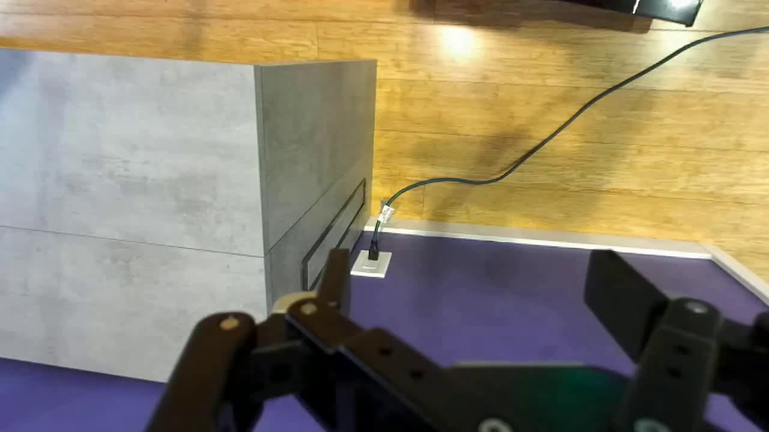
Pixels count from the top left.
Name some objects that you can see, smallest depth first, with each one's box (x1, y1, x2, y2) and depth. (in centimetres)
1. gray cabinet: [0, 50, 375, 380], 51.2 cm
2. white wall outlet: [350, 250, 392, 278], 99.4 cm

